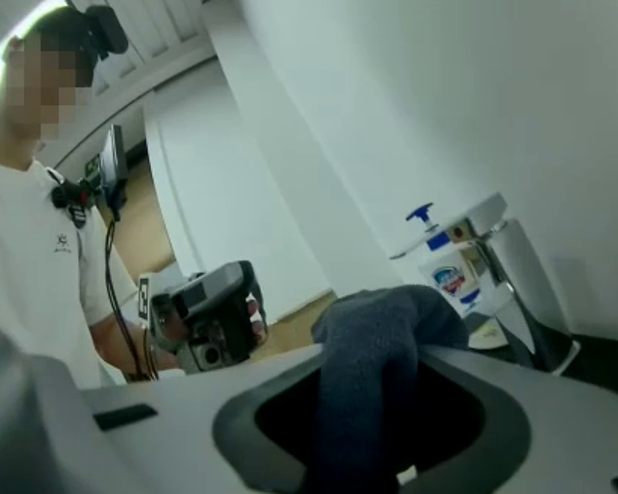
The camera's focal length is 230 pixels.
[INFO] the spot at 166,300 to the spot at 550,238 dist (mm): 387
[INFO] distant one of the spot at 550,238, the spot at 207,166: spot at 207,166
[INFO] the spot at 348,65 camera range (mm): 321
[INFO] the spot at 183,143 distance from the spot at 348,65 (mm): 1224
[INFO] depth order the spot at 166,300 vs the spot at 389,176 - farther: spot at 389,176
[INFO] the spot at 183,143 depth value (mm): 1217
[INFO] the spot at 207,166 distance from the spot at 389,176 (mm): 1072
